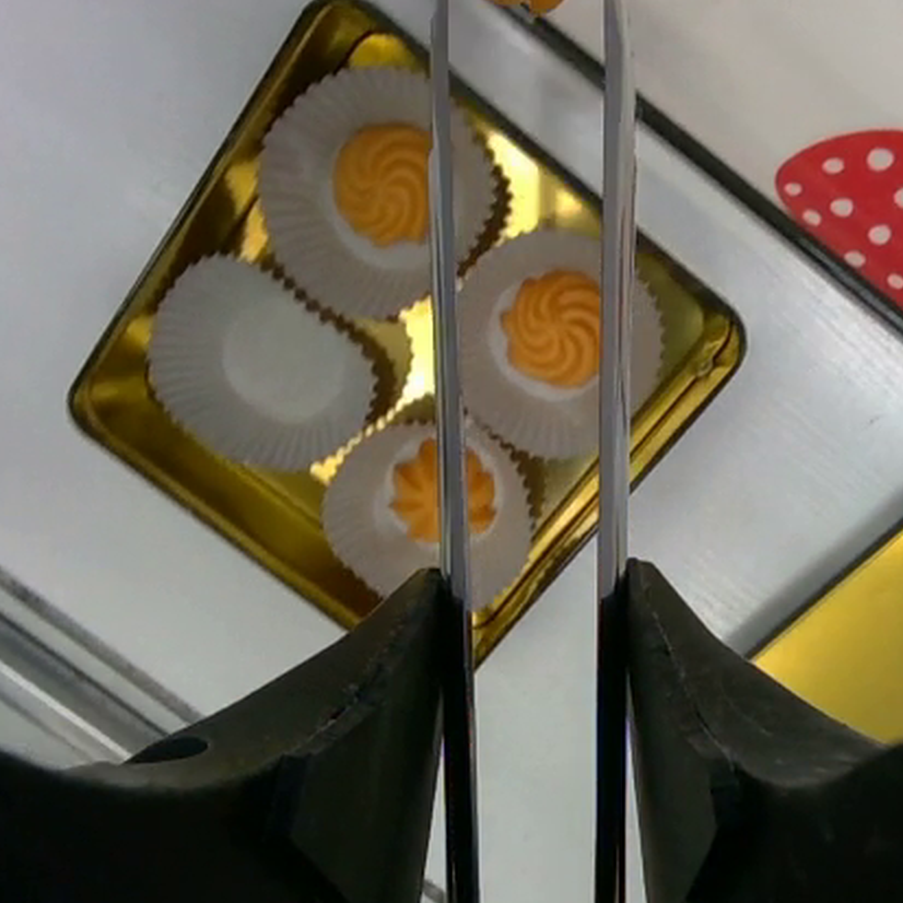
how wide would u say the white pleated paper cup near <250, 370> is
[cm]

about 8 centimeters

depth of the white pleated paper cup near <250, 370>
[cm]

about 33 centimeters

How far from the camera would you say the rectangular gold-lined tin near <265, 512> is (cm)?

about 33 centimeters

